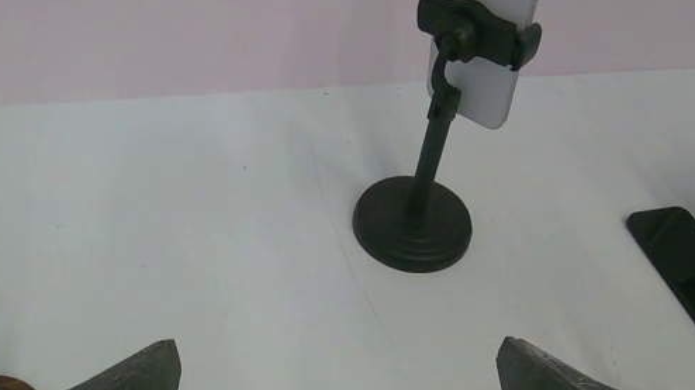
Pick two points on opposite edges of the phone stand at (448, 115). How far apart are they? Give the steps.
True size ≈ 22.1 cm
Opposite edges: (397, 269), (484, 7)
Size in pixels = √((484 - 397)² + (269 - 7)²) = 276 px
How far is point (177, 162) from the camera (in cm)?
54.9
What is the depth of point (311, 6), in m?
0.567
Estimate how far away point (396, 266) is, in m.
0.492
